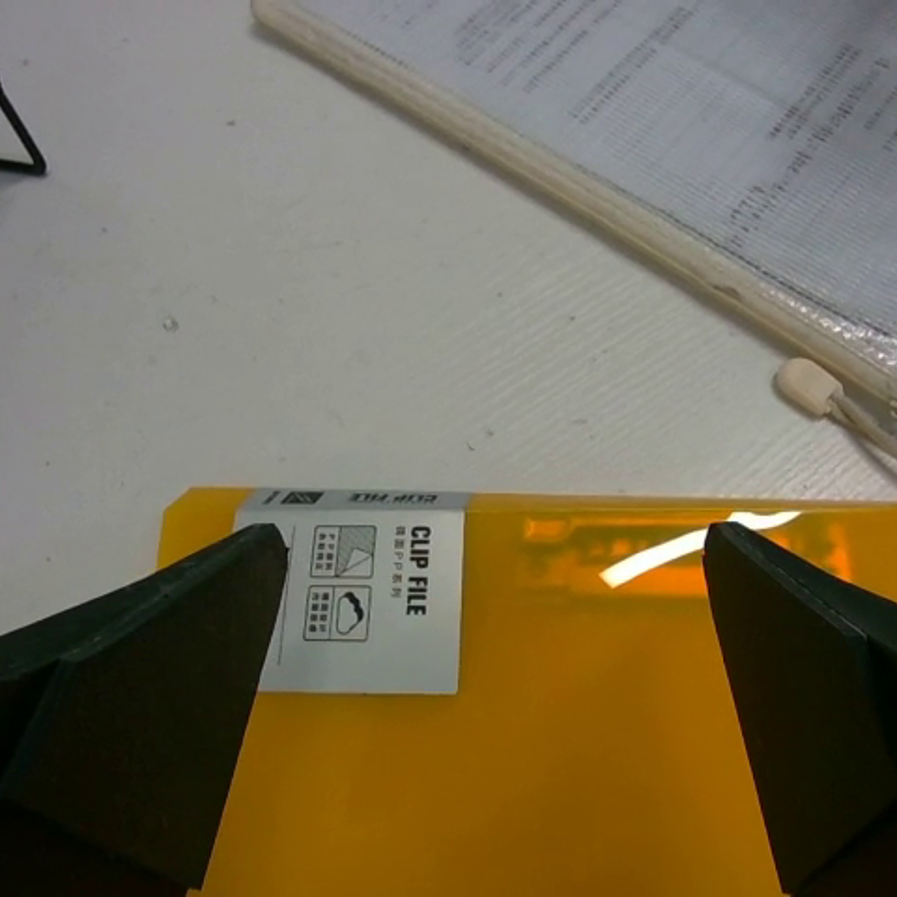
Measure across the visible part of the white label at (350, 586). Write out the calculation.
Real span ≈ 6.0 cm
Edges: (348, 693), (352, 493)
Span in pixels = sqrt((352 - 348)^2 + (693 - 493)^2) = 200 px
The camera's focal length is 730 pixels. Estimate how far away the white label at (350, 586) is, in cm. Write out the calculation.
Distance from the camera = focal length * real span / span in pixels = 730 * 6.0 / 200 = 21.9 cm
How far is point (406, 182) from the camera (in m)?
0.285
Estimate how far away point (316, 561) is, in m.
0.214
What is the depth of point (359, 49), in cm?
30.5
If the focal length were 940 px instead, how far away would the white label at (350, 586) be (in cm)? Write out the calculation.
Distance from the camera = focal length * real span / span in pixels = 940 * 6.0 / 200 = 28.2 cm
